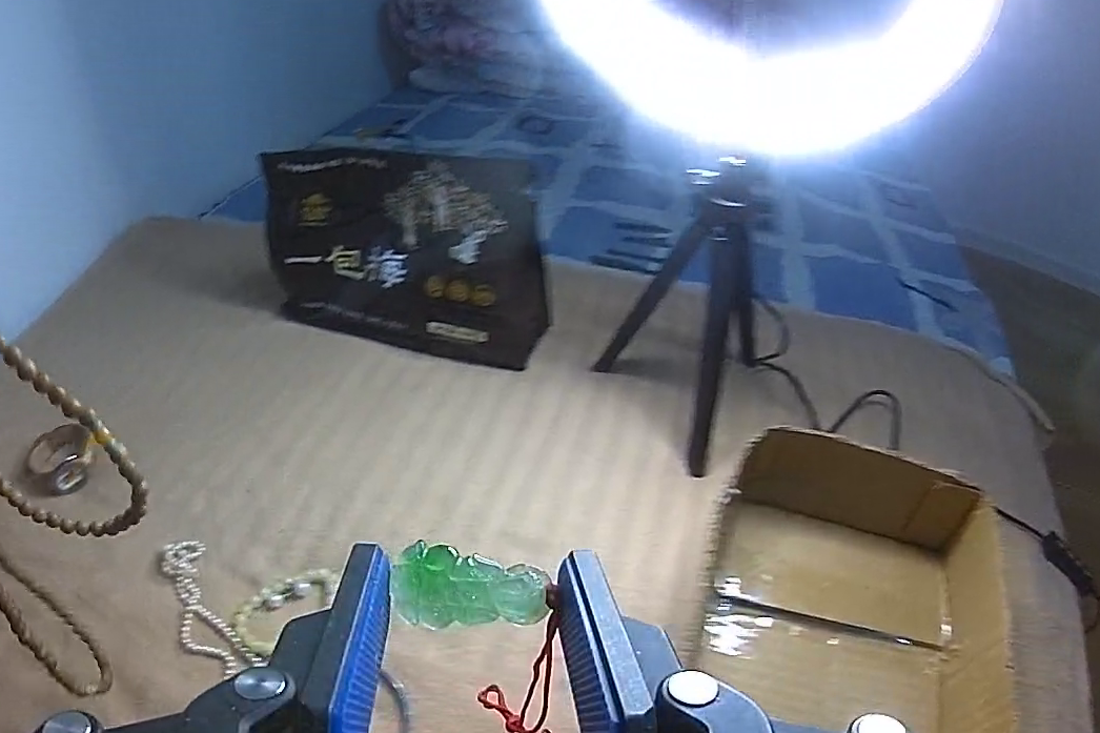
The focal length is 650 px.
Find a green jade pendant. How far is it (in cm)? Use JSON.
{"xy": [439, 587], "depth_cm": 11.6}
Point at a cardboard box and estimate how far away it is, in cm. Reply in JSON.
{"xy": [854, 568], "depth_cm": 33.5}
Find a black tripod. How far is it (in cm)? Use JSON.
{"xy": [725, 222], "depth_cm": 36.5}
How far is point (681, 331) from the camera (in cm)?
52.7
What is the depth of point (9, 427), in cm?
47.1
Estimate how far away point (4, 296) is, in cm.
56.1
